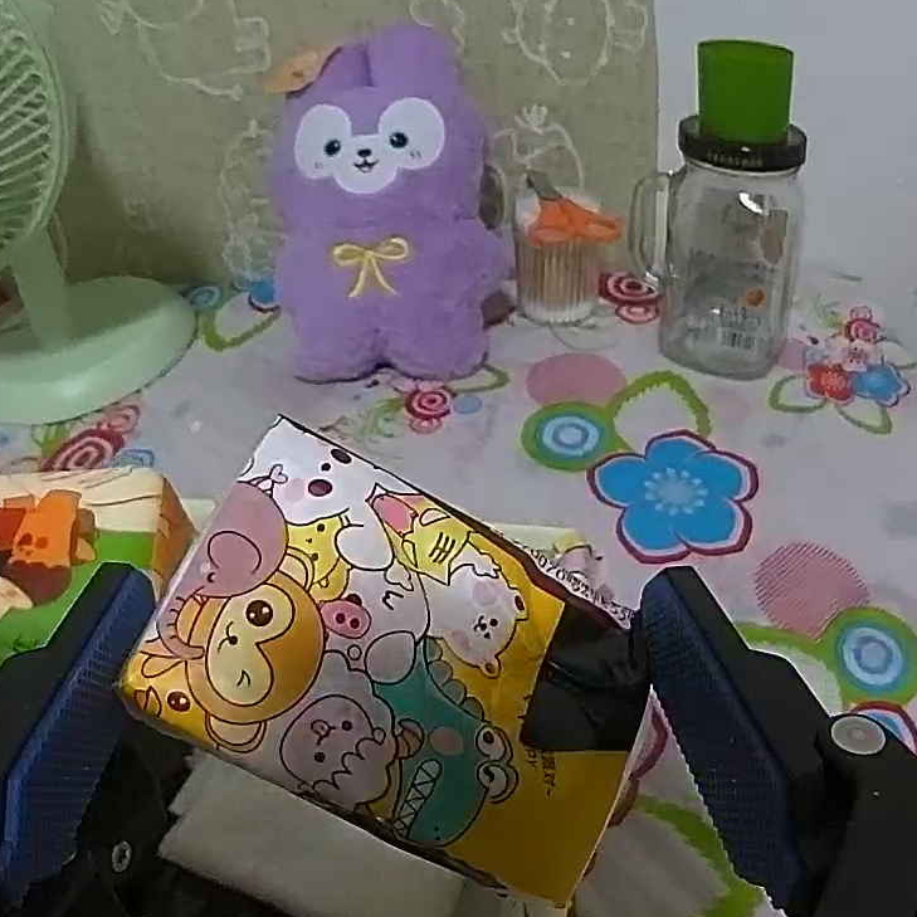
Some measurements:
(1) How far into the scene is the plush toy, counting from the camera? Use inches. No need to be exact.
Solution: About 17 inches.
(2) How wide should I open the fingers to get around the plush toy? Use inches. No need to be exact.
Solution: About 5 inches.
